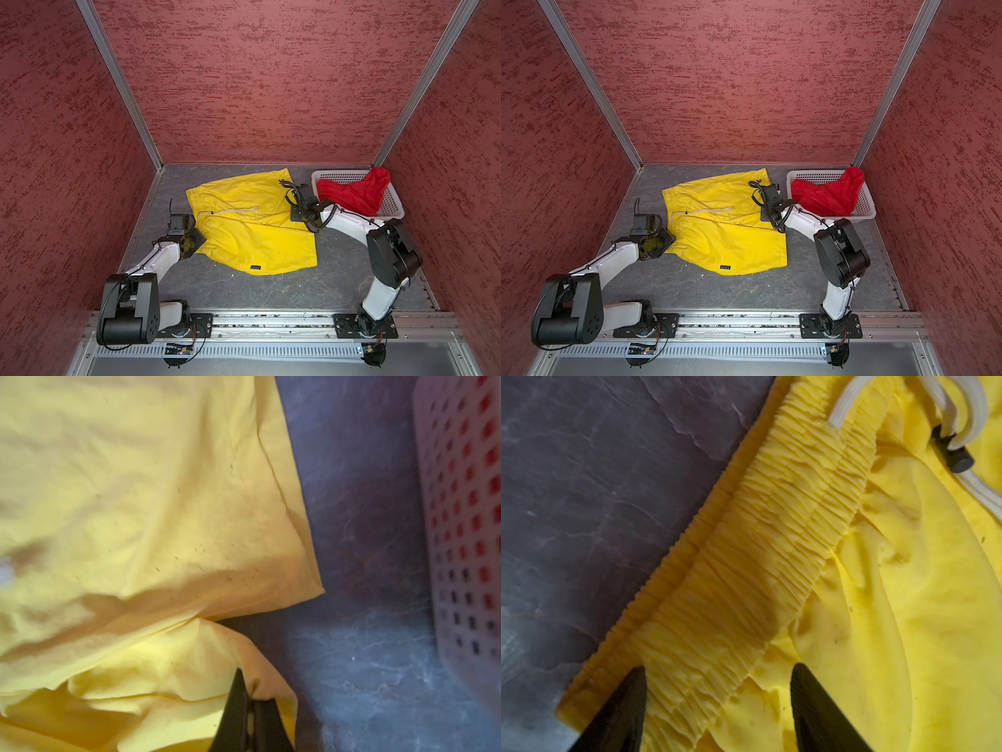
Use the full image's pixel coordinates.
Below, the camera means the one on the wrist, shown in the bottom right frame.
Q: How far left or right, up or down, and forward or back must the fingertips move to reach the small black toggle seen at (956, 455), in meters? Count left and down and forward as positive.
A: [-0.108, -0.061, 0.058]
